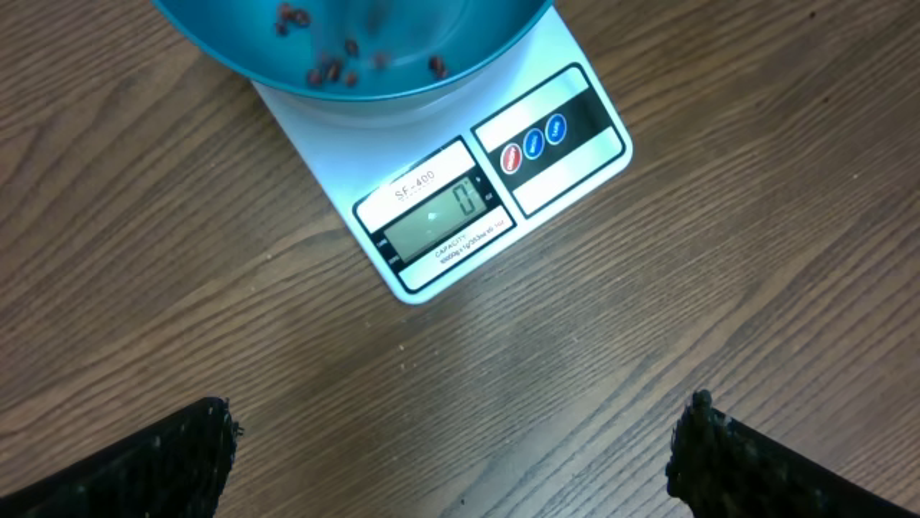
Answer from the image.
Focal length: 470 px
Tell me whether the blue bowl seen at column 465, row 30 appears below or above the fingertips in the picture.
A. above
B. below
A.
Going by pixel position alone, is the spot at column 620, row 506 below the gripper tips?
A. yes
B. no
A.
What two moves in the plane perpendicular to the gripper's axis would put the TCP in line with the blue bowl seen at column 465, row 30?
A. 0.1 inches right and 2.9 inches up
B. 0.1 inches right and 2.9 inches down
A.
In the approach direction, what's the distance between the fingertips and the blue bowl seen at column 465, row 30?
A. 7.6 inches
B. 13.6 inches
A.
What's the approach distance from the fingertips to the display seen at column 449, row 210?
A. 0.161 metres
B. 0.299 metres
A.
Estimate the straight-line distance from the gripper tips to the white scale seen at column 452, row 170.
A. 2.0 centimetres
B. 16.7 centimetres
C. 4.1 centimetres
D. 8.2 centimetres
B.
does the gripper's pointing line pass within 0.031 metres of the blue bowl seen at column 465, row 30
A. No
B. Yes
A.
